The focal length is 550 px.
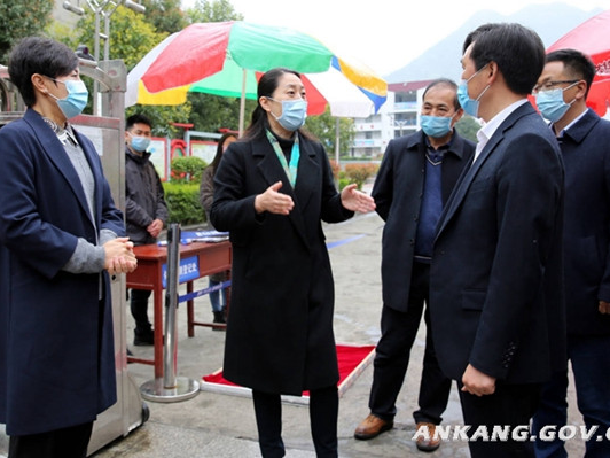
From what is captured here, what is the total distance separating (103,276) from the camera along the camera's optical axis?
2.06m

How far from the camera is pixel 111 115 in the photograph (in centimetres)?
303

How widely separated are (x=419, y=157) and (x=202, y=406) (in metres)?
2.05

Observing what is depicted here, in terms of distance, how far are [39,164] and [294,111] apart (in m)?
1.07

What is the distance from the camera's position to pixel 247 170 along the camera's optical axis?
2423mm

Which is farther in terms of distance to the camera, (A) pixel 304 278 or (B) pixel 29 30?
(B) pixel 29 30

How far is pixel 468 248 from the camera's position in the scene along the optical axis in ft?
5.35

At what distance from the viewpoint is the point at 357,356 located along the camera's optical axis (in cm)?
435

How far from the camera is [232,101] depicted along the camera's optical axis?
2061 centimetres

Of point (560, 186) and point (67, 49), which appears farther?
point (67, 49)

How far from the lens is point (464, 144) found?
3054 millimetres

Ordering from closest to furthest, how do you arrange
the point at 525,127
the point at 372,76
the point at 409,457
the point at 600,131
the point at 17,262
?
the point at 525,127, the point at 17,262, the point at 600,131, the point at 409,457, the point at 372,76

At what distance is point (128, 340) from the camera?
4.85m

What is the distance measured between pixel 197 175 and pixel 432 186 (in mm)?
12826

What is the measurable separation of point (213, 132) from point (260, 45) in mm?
17347

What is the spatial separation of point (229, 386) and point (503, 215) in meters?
2.67

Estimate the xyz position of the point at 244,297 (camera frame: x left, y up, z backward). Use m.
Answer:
(0.26, -0.30, -2.40)

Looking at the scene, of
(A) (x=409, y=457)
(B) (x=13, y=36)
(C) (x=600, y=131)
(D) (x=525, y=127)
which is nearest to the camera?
(D) (x=525, y=127)

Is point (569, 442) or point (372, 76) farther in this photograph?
point (372, 76)

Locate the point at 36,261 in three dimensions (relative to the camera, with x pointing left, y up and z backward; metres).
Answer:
(0.88, -0.11, -1.81)

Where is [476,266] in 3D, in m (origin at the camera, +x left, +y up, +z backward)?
(-0.51, -0.11, -1.61)

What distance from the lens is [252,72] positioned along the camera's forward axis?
6.01 metres

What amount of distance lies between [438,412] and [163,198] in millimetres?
2929
